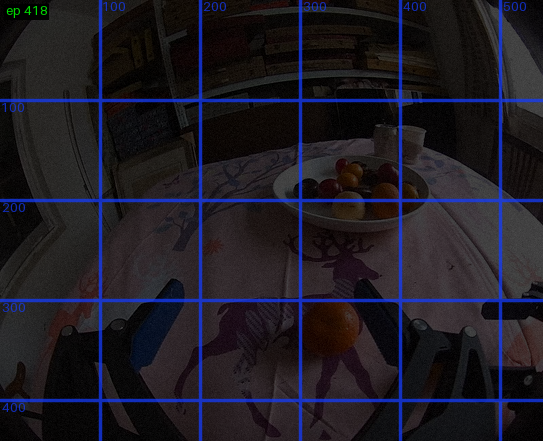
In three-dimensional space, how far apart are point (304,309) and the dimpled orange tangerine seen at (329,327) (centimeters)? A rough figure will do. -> Roughly 6 cm in a straight line.
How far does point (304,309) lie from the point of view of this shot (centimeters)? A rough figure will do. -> Maybe 18 cm.
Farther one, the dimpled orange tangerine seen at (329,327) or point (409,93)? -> Probably point (409,93).
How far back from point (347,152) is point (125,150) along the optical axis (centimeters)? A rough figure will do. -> Looks like 69 cm.
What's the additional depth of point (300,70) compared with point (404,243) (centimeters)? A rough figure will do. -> Roughly 75 cm farther from the camera.
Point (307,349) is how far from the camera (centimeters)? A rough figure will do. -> 15 cm or so.
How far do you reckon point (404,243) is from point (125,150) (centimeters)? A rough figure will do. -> Around 167 cm, point to point.
